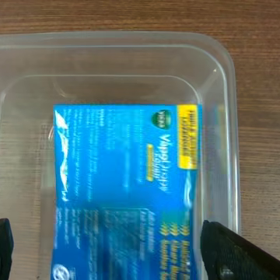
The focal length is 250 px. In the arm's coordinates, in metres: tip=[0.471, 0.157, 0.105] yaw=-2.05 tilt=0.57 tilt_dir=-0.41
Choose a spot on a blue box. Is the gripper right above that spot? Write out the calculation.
Blue box: pixel (127, 194)
Spot straight below the gripper: (115, 215)
Gap right in the image ≈ 0.006 m
Gap up in the image ≈ 0.011 m
Image right, in the arm's axes = (cos(yaw), sin(yaw)) = (cos(-2.05), sin(-2.05)) = (-0.461, -0.887)
Image up, in the arm's axes = (-sin(yaw), cos(yaw)) = (0.887, -0.461)
Move = gap right × image right + gap up × image up = 0.006 × (-0.461, -0.887) + 0.011 × (0.887, -0.461) = (0.007, -0.010) m
New position = tip + move = (0.471, 0.157) + (0.007, -0.010) = (0.478, 0.147) m
Length of the move = √(0.007² + (-0.010)²) = 0.012 m
Lined up (within 0.02 m)? 0.012 < 0.02, so yes
